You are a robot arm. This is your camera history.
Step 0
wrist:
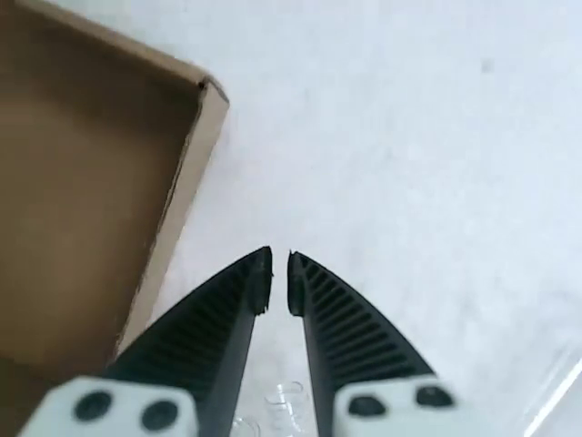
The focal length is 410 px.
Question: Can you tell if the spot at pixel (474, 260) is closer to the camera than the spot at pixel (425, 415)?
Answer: no

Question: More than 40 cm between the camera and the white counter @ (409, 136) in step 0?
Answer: no

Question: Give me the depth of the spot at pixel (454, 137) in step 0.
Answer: about 18.8 cm

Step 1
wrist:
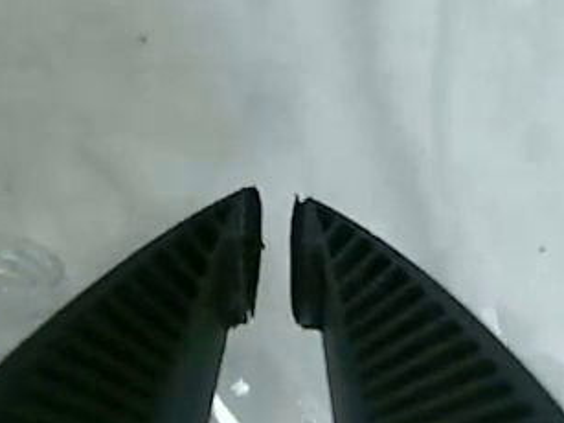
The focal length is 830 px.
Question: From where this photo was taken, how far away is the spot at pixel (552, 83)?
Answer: about 14.0 cm

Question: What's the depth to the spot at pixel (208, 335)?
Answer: about 11.5 cm

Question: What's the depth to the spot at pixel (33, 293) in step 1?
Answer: about 15.8 cm

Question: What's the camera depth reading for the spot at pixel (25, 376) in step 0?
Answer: about 19.3 cm

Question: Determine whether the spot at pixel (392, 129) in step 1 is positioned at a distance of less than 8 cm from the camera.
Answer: no

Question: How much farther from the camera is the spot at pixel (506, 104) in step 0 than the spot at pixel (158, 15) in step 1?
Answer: 4.9 cm

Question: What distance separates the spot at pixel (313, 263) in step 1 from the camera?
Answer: about 12.2 cm

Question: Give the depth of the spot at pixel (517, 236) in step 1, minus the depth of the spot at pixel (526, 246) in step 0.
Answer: -4.3 cm

